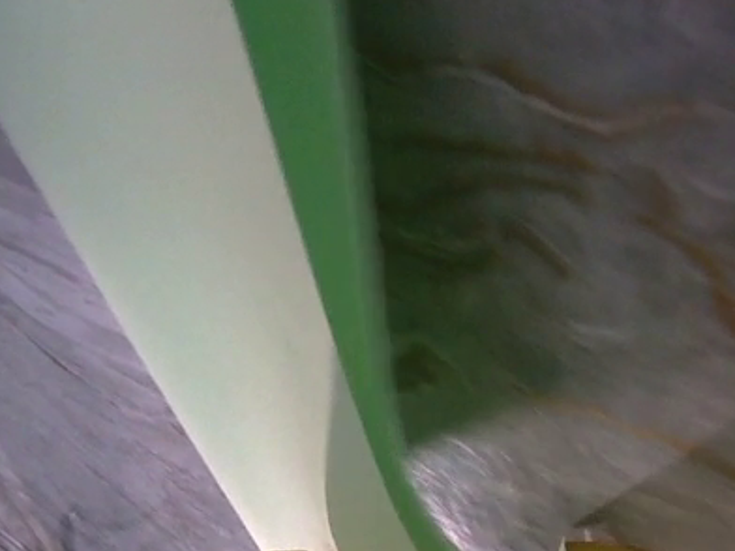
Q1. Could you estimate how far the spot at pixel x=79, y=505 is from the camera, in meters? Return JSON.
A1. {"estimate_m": 0.293}

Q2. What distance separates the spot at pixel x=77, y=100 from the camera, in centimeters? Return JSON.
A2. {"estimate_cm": 11.4}

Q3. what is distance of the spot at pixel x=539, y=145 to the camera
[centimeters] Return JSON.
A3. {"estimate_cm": 6.5}

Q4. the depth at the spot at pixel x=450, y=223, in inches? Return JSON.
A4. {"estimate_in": 3.0}

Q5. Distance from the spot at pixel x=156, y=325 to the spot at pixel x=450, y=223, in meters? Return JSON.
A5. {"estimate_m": 0.078}

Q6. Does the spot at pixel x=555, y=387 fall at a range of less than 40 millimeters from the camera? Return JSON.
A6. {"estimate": false}

